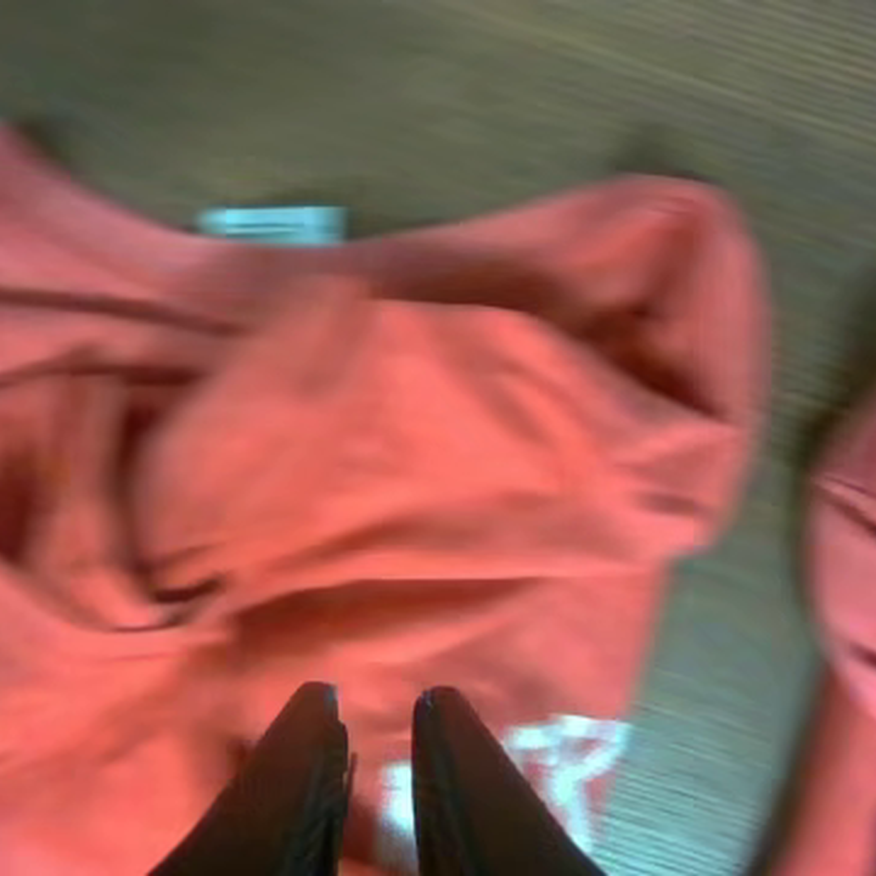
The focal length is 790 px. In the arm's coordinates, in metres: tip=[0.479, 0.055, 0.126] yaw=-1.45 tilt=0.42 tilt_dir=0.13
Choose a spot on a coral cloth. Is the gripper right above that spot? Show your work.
Coral cloth: pixel (71, 473)
Spot straight below the gripper: (378, 564)
Error right in the picture ≈ -0.072 m
Error up in the picture ≈ 0.025 m
Picture right, in the arm's axes = (cos(yaw), sin(yaw)) = (cos(-1.45), sin(-1.45)) = (0.121, -0.993)
Picture up, in the arm's axes = (-sin(yaw), cos(yaw)) = (0.993, 0.121)
Move = error right × picture right + error up × picture up = -0.072 × (0.121, -0.993) + 0.025 × (0.993, 0.121) = (0.016, 0.075) m
Goal = tip + move = (0.479, 0.055) + (0.016, 0.075) = (0.495, 0.130) m
Distance to move = √(0.016² + 0.075²) = 0.077 m
Lined up (within 0.02 m)? 0.077 ≥ 0.02, so no
